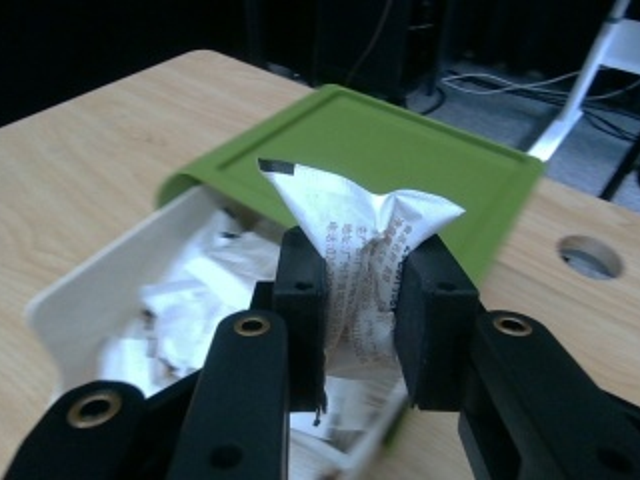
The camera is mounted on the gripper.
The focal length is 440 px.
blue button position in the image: Not in frame.
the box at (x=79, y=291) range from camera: 182 millimetres.
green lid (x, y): (x=391, y=151)
